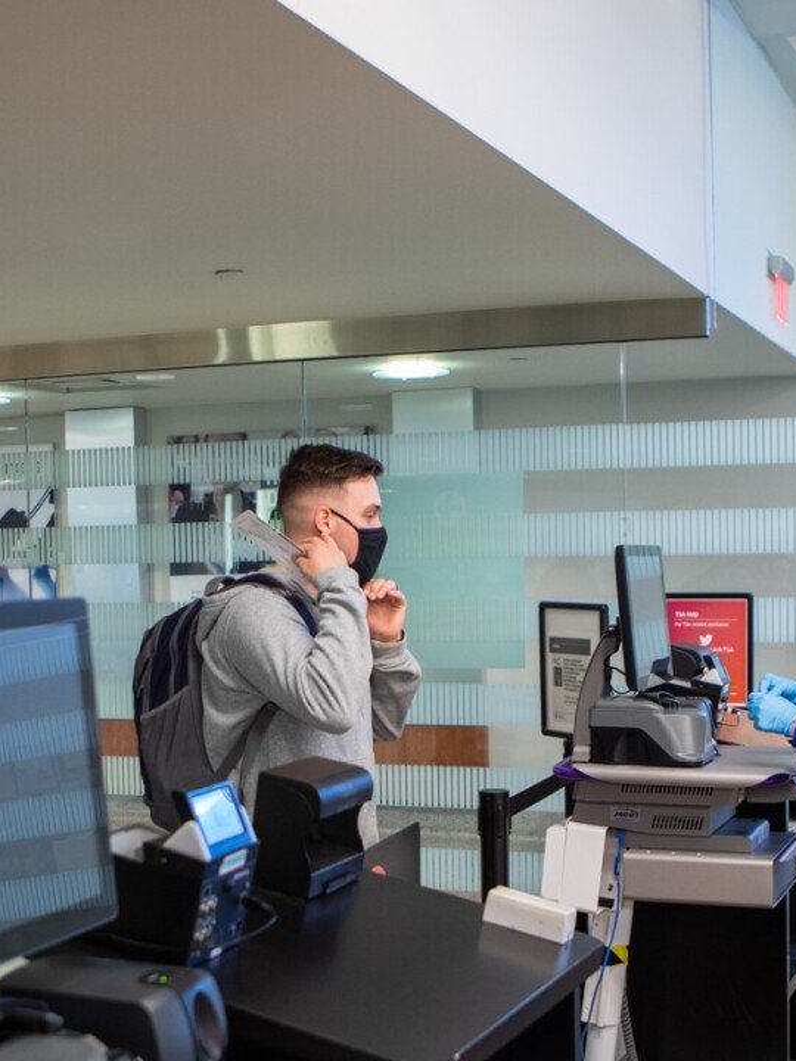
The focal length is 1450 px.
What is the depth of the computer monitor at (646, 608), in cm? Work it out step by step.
Edge pixels: (634, 544), (646, 686)
Actual size ≈ 35.1 cm
Apparent size = sqrt((646 - 634)^2 + (686 - 544)^2) = 143 px
Distance = focal length * actual size / apparent size = 1450 * 35.1 / 143 = 355.9 cm
